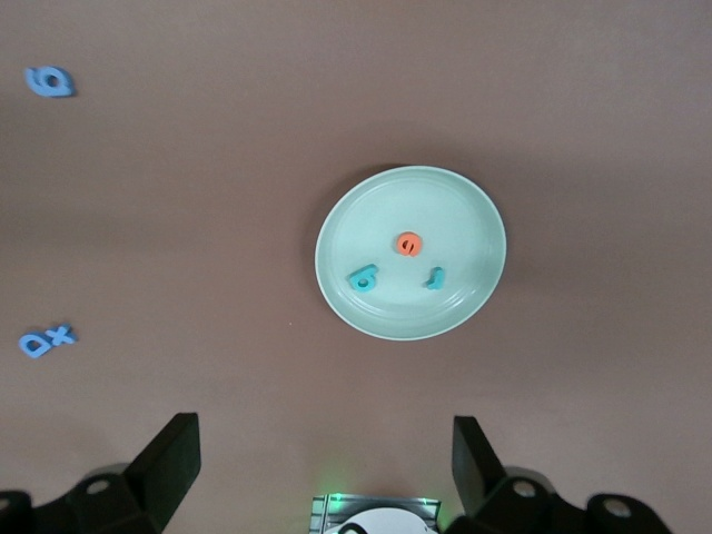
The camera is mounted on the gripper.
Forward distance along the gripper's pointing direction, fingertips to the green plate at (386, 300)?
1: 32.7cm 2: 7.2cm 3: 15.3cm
1
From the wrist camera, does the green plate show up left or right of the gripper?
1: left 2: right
2
